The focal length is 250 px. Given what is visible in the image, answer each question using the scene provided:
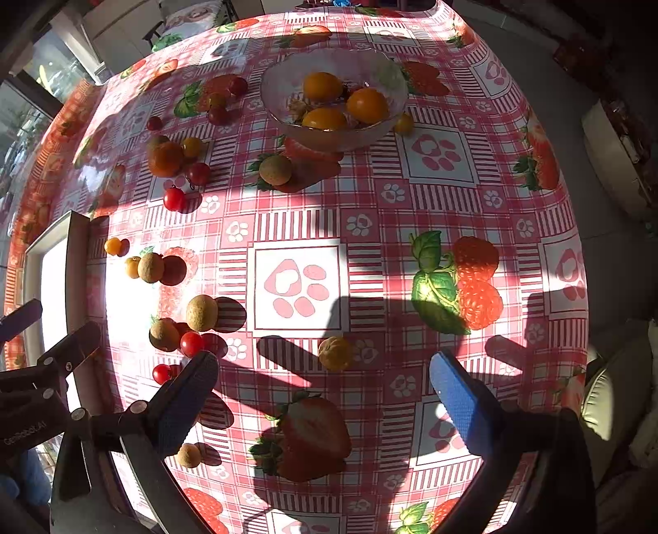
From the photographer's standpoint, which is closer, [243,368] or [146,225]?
[243,368]

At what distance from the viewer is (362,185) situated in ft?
0.638

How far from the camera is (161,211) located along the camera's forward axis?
8.14 inches

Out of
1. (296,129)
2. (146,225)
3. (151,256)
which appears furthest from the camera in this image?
(146,225)

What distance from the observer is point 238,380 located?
18.0 cm

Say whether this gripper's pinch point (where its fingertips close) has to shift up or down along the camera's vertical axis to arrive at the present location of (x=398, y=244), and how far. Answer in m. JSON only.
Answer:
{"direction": "up", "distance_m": 0.064}

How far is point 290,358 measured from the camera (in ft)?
0.590

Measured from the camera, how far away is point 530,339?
162 millimetres

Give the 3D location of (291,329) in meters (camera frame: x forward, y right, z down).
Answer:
(0.183, -0.023, 0.036)

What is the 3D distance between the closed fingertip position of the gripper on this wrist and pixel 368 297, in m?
0.066

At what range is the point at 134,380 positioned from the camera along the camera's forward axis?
0.609 feet

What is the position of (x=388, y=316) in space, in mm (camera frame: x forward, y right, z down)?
(179, 47, 26)

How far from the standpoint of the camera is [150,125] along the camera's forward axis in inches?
8.47

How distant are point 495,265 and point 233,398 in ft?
0.790

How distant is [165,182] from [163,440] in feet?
0.809

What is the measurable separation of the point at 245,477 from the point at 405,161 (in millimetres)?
314

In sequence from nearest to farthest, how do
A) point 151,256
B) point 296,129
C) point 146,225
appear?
point 296,129 < point 151,256 < point 146,225

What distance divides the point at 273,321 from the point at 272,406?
0.221ft

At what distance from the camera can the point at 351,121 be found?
0.190 m

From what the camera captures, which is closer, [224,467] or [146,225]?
[224,467]

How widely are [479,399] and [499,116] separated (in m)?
0.287

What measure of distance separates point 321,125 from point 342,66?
88 millimetres

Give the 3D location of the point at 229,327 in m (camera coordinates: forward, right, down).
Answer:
(0.186, -0.073, 0.037)

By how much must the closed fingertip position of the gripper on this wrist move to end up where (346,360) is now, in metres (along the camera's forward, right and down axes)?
(0.032, 0.015, 0.017)

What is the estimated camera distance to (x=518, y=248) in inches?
6.84

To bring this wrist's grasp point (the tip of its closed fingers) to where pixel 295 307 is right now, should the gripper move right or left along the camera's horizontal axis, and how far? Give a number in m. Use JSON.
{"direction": "left", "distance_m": 0.021}

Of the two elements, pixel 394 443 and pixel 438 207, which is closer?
pixel 394 443
